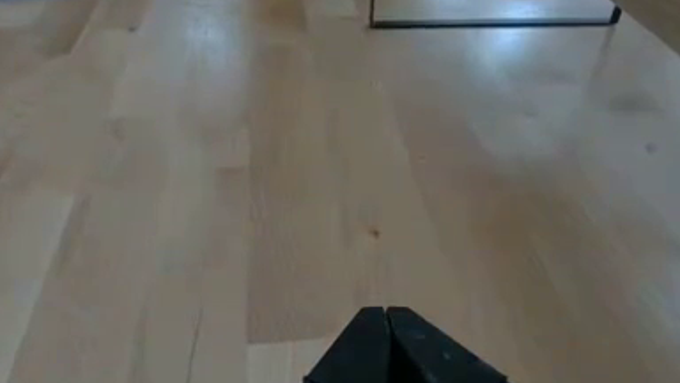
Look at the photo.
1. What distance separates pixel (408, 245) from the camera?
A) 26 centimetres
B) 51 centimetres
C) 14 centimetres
A
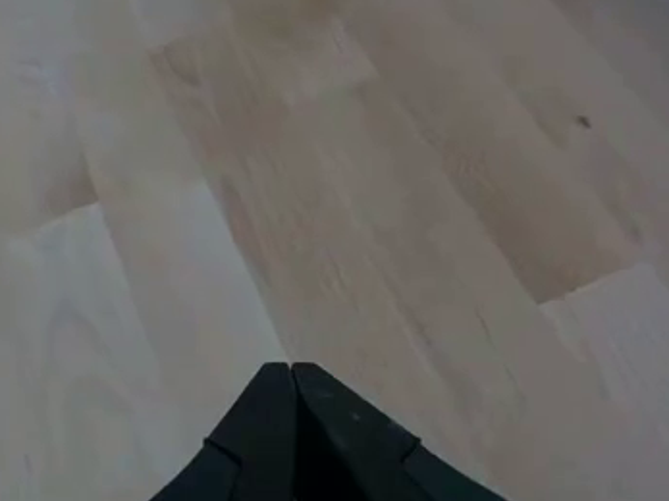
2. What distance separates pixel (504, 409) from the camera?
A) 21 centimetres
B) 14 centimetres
A
